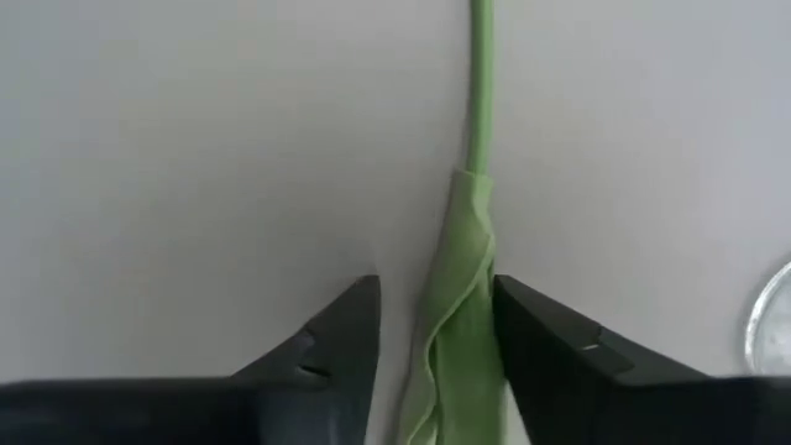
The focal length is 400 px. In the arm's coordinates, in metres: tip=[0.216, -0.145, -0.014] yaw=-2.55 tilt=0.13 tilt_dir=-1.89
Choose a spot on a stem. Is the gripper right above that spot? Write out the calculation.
Stem: at (455, 324)
Where the gripper would land: (428, 276)
Offset right in the picture: about 0.006 m
Offset up in the picture: about -0.013 m
Picture right, in the arm's axes = (cos(yaw), sin(yaw)) = (cos(-2.55), sin(-2.55)) = (-0.830, -0.558)
Picture up, in the arm's axes = (-sin(yaw), cos(yaw)) = (0.558, -0.830)
Move = offset right * picture right + offset up * picture up = 0.006 * (-0.830, -0.558) + (-0.013) * (0.558, -0.830) = (-0.012, 0.007) m
Target = tip + move = (0.216, -0.145) + (-0.012, 0.007) = (0.204, -0.138) m
Length of the move = sqrt((-0.012)^2 + 0.007^2) = 0.014 m
Lined up (within 0.02 m)? 0.014 < 0.02, so yes
